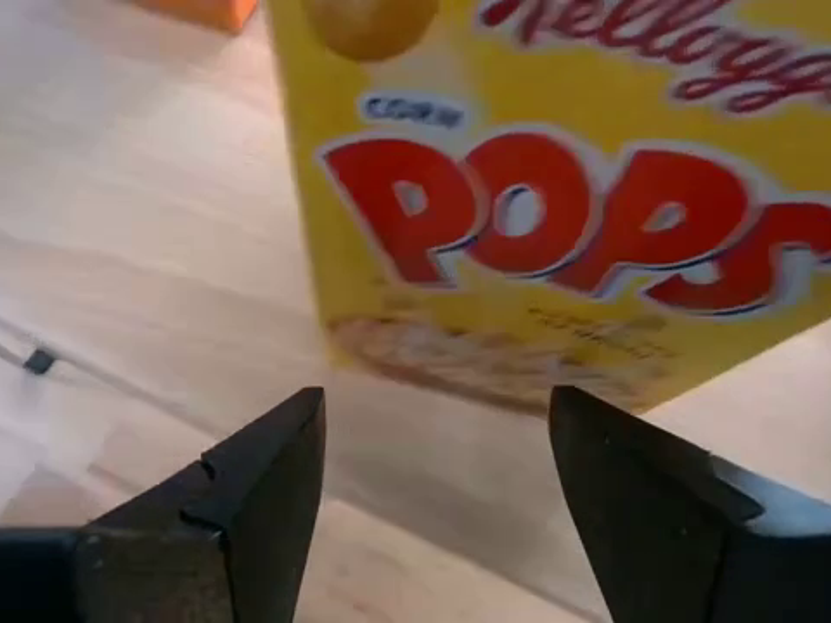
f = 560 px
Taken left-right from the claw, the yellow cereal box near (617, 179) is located 14 mm to the right.
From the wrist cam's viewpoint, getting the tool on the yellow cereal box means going up.
